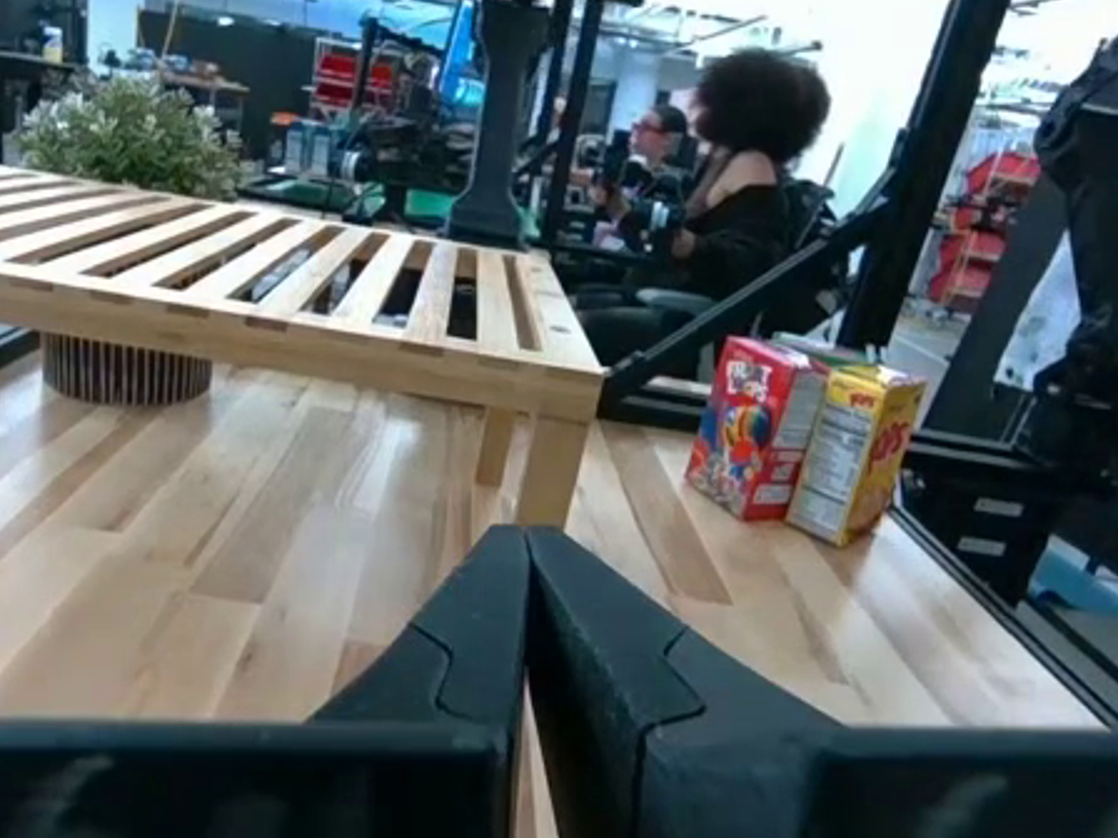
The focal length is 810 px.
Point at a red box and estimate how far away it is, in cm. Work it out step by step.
Position in the image: (764, 402)
Edges: (730, 509), (780, 347)
Apparent size = sqrt((780 - 730)^2 + (509 - 347)^2) = 170 px
True size: about 12.5 cm
Depth = focal length * true size / apparent size = 810 * 12.5 / 170 = 59.6 cm
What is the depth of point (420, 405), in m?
0.72
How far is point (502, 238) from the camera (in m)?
0.70
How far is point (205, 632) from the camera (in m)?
0.38
